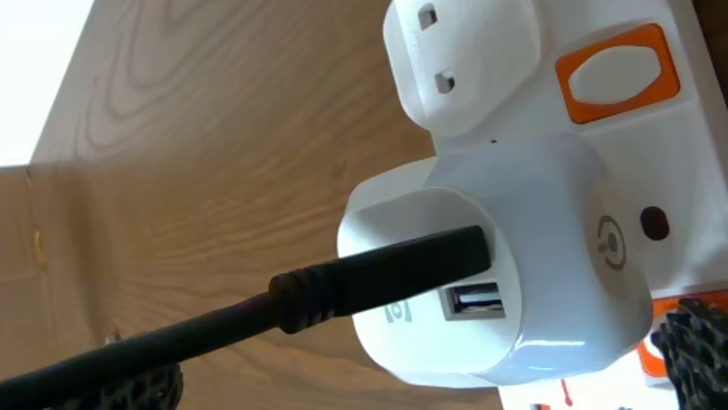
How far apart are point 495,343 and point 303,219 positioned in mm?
168

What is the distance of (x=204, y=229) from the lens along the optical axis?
35.4 centimetres

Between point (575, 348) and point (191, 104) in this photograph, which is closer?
point (575, 348)

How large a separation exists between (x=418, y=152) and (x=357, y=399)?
0.402ft

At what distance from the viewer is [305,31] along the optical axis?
22.4 centimetres

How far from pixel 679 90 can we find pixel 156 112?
0.38 m

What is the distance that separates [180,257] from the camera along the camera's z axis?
15.72 inches

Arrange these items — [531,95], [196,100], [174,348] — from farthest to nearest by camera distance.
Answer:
[196,100] → [531,95] → [174,348]

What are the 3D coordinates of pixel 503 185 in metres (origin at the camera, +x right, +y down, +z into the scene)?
(0.024, -0.003, 0.086)

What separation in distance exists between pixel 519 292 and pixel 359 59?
137 mm

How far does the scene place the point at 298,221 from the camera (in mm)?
253

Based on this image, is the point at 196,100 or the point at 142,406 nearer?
the point at 142,406

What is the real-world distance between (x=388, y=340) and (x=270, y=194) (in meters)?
0.17

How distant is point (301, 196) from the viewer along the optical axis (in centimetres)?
24.7

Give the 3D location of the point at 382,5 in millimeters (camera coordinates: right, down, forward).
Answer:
(7, -74, 182)

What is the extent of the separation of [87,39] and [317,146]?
437mm

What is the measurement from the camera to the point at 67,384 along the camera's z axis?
66 millimetres

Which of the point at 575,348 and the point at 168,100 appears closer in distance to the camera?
the point at 575,348

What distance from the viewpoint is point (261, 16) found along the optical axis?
0.826ft

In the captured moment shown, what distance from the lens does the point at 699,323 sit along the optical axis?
0.08 meters

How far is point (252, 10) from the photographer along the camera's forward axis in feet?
0.85

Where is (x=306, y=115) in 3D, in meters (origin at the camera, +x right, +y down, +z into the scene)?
(-0.026, -0.041, 0.234)

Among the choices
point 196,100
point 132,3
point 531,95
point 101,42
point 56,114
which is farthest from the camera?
point 56,114
